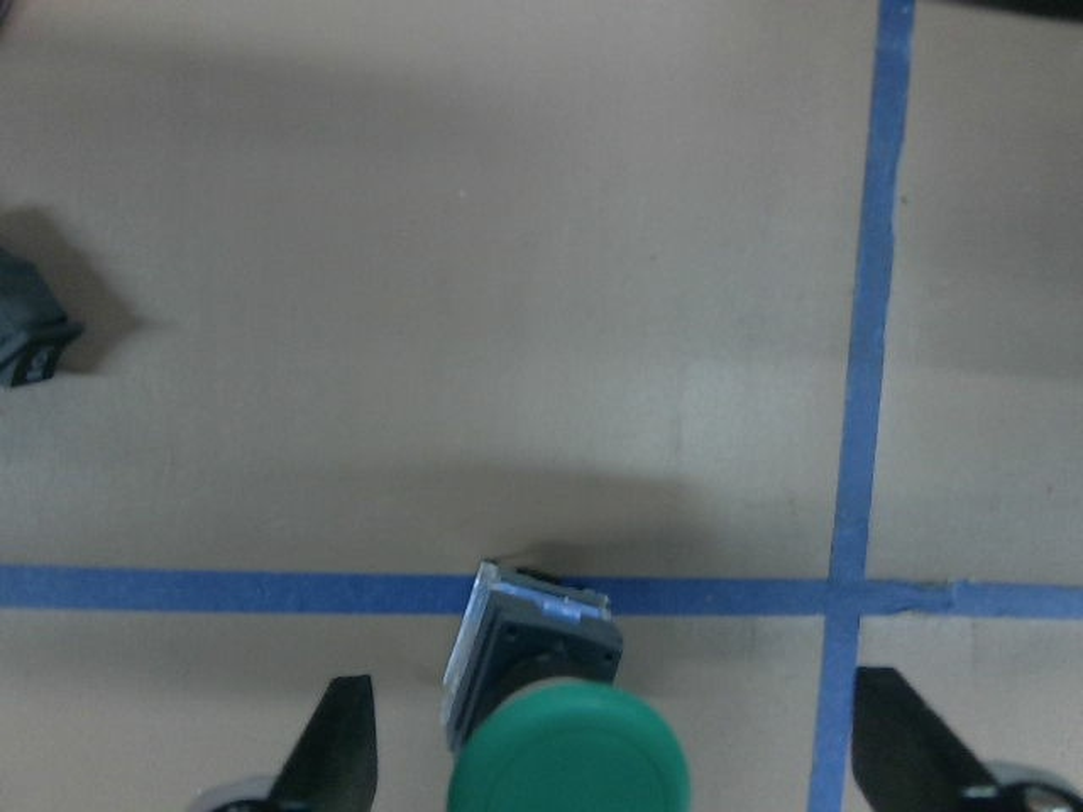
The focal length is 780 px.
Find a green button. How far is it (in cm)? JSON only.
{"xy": [569, 748], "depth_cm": 13.9}
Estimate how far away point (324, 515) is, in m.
0.185
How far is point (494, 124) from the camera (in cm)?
18.6
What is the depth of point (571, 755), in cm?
13.9
